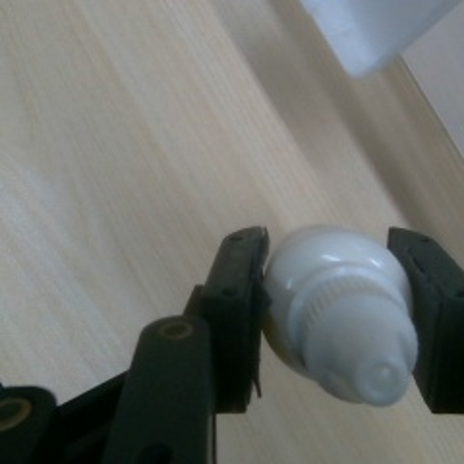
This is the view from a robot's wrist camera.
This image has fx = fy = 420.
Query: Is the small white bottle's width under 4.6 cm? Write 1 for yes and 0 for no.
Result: 1
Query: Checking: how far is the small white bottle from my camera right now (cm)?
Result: 7 cm
